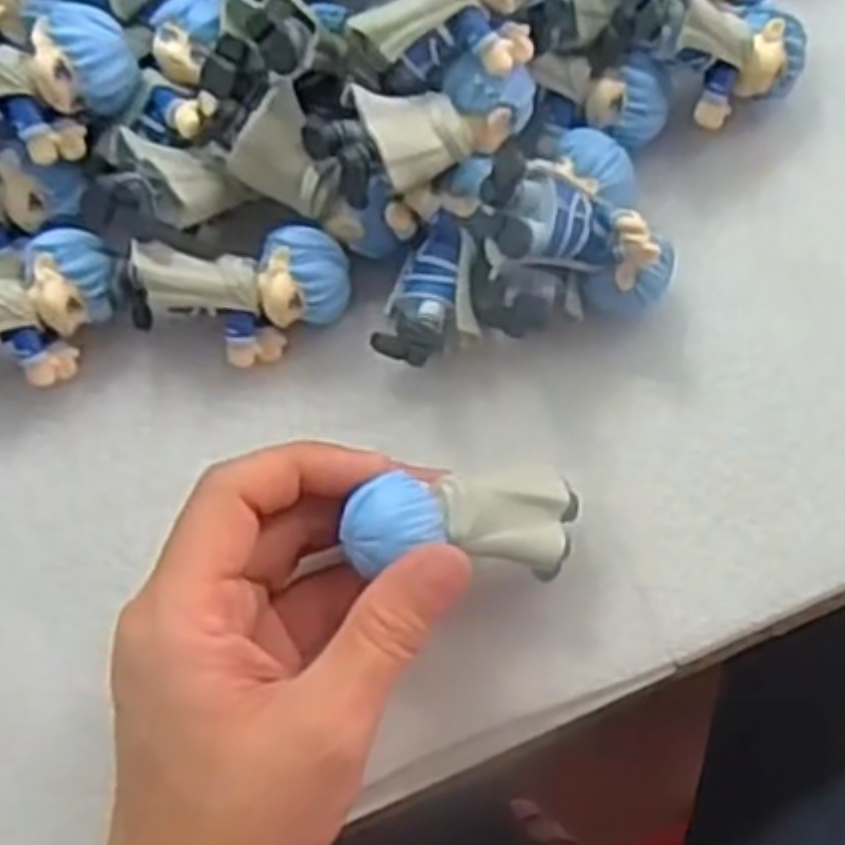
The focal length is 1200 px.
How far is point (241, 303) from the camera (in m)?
0.324
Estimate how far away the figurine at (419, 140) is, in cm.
32.3
